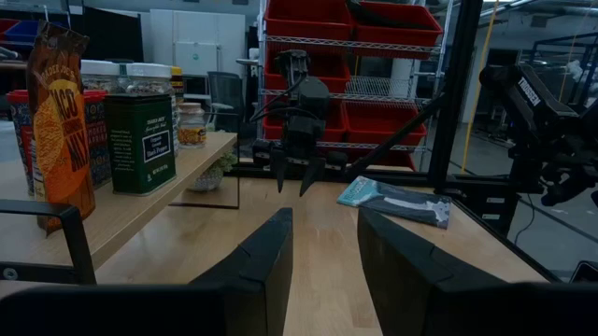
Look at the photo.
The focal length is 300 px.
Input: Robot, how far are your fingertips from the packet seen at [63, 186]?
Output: 17.9 cm
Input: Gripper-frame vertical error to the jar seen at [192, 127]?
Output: down by 2.7 cm
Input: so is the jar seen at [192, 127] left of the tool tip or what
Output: yep
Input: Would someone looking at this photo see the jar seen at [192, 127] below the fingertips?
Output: nope
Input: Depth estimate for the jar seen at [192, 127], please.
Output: 40.4 cm
